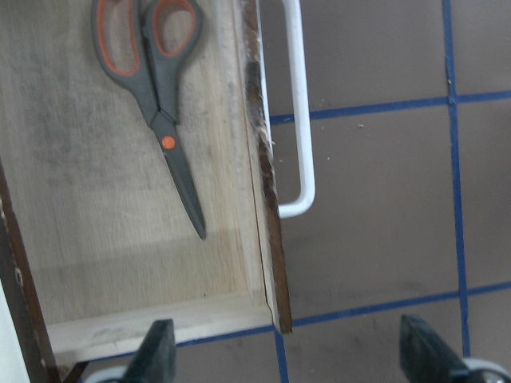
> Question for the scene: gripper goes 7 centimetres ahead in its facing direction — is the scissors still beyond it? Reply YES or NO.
YES
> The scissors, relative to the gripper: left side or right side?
left
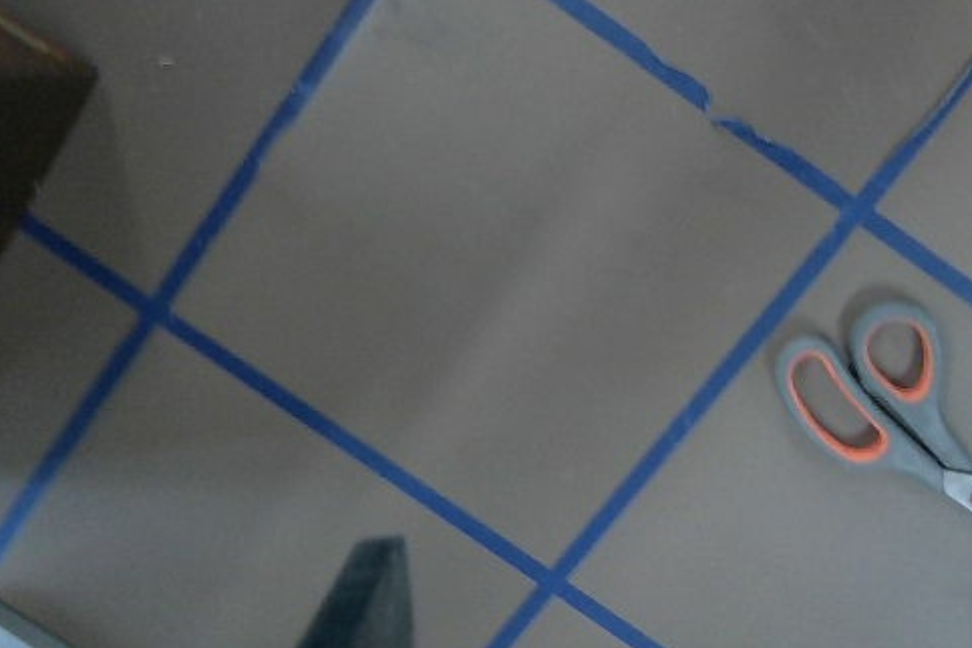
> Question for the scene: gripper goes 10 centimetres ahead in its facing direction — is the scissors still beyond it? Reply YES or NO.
YES
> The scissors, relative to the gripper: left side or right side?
right
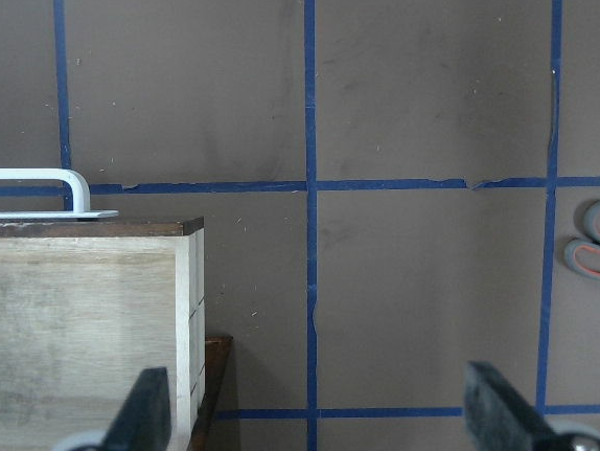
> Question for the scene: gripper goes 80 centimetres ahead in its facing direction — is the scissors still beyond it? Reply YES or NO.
NO
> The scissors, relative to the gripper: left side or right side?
right
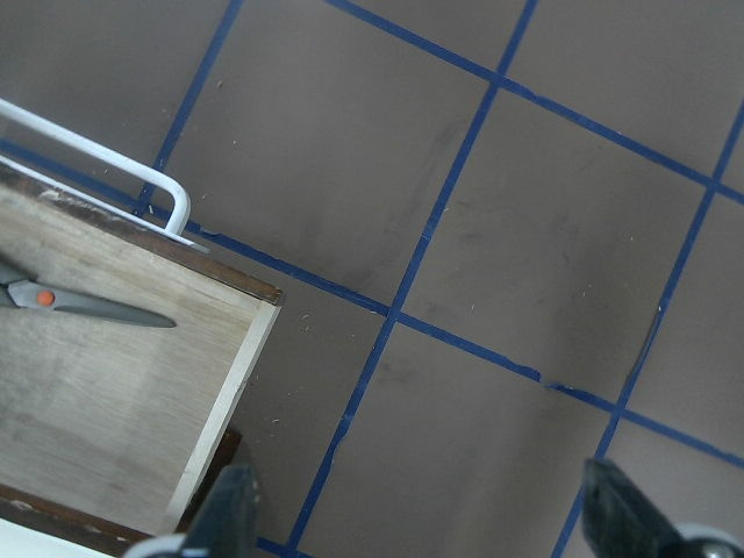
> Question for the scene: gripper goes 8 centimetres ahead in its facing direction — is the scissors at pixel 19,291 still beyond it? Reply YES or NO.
YES
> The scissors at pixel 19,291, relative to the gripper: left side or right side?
left
